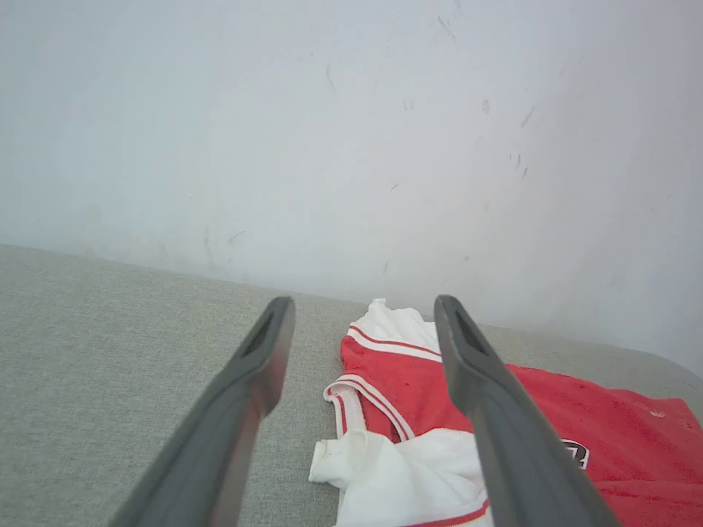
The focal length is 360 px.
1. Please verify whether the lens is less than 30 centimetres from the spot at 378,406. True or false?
true
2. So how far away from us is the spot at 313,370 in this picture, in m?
~0.299 metres
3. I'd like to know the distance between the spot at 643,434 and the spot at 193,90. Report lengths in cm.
~59.0 centimetres
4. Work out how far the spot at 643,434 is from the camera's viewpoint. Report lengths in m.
~0.310 metres
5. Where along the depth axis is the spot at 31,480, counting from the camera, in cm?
~18.6 centimetres
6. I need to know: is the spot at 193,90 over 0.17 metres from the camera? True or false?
true
